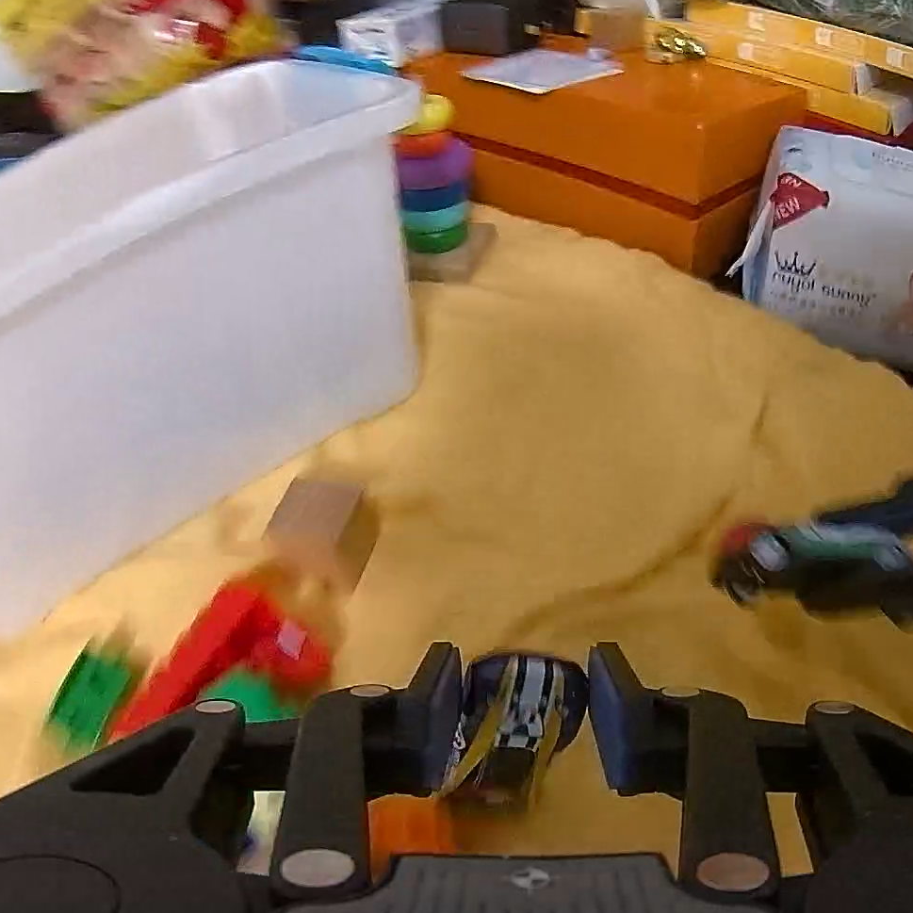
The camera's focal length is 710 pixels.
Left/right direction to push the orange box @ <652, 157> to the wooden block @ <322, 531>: left.
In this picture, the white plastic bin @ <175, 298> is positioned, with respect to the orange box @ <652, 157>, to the left.
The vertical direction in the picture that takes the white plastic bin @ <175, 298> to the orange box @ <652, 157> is up.
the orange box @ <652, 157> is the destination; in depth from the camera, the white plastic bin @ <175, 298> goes farther
